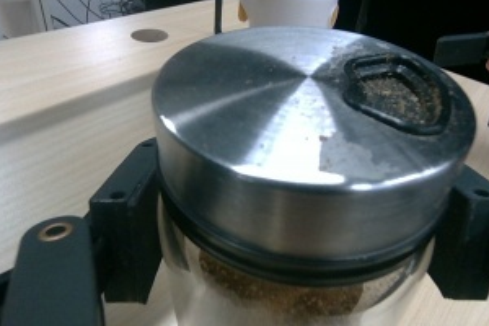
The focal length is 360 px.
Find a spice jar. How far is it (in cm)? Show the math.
Position in the image: (315, 124)
Edge pixels: (162, 177), (457, 174)
Size in pixels = sqrt((457 - 162)^2 + (177 - 174)^2) = 295 px
Real size: about 5.5 cm
Distance = focal length * real size / size in pixels = 360 * 5.5 / 295 = 6.7 cm
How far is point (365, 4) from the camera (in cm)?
37.3
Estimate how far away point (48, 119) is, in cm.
32.8
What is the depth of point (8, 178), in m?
0.27
